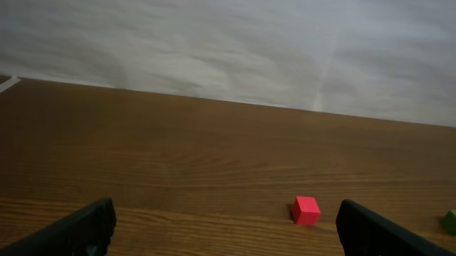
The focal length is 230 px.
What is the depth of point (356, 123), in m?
0.621
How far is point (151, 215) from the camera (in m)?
0.296
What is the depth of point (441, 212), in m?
0.361
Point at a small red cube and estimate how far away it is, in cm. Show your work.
Location: (306, 210)
Edge pixels: (292, 209), (320, 211)
Apparent size = √((320 − 292)² + (211 − 209)²) = 28 px
Actual size ≈ 3.6 cm
Depth = focal length × actual size ÷ apparent size = 230 × 3.6 ÷ 28 = 29.6 cm
